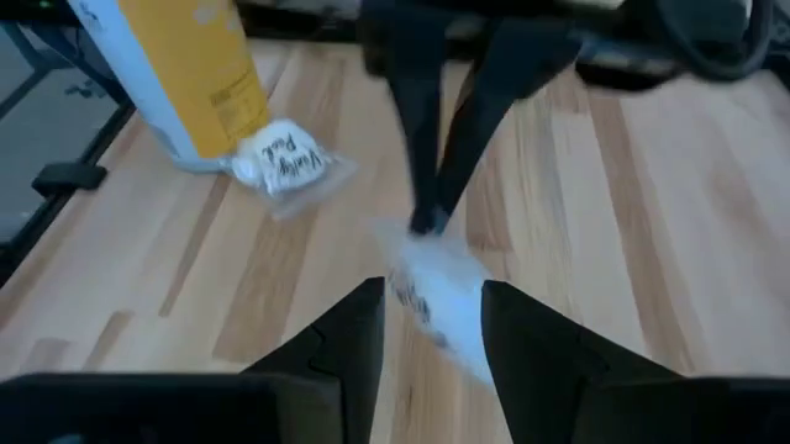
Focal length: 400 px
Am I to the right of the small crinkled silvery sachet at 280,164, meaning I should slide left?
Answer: Yep.
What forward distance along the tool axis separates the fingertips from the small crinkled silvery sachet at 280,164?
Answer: Approx. 9.9 inches.
